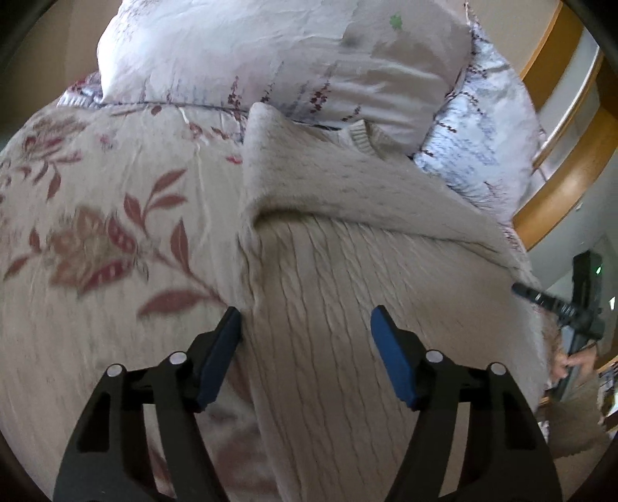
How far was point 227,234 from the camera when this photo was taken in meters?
0.146

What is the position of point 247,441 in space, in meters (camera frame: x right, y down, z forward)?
(-0.029, 0.092, 0.085)

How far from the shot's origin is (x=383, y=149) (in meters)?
0.317

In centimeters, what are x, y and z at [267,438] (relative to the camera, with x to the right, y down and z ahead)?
(-1.9, 8.7, 8.4)

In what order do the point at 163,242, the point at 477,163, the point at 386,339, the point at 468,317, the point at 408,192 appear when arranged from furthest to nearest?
1. the point at 477,163
2. the point at 408,192
3. the point at 468,317
4. the point at 163,242
5. the point at 386,339

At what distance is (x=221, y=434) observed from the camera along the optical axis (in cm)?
8.2

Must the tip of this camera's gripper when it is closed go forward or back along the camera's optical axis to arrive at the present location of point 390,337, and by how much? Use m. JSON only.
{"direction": "back", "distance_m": 0.040}

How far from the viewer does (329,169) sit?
0.689 feet

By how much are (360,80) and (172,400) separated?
326mm

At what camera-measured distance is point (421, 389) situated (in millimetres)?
62

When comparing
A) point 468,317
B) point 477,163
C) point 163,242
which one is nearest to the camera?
point 163,242

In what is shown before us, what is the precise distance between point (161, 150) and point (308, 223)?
0.486 feet

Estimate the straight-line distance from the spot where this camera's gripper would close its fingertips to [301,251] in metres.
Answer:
0.041

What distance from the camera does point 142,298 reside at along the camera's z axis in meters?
0.104

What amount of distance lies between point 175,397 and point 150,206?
13.3 centimetres

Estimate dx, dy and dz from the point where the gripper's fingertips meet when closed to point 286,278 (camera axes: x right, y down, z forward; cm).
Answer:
(-1.2, -1.9, 0.7)

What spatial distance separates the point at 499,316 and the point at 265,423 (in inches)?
11.68

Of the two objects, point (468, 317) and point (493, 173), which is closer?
point (468, 317)

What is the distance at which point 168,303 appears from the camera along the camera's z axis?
110mm

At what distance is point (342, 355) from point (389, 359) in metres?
0.041

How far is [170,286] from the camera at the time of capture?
0.380 ft

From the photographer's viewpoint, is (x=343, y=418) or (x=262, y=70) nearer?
(x=343, y=418)

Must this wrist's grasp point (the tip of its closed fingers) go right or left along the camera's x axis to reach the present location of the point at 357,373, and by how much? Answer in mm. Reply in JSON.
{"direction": "right", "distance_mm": 28}

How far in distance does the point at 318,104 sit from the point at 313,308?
0.803ft

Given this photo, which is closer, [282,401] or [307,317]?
[282,401]

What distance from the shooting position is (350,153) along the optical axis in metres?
0.248

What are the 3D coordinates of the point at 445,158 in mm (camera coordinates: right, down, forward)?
(245, -165, 343)
